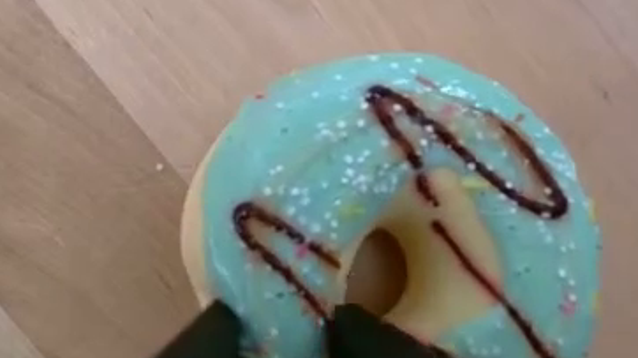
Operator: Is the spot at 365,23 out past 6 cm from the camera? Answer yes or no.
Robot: Yes
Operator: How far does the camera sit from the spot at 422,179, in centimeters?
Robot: Around 10.2 cm
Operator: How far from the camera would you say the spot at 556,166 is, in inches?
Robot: Around 4.2 in
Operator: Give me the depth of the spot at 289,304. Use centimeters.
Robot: Around 9.1 cm
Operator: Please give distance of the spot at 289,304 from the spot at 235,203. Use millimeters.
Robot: Around 19 mm
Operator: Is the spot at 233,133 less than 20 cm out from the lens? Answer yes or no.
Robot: Yes
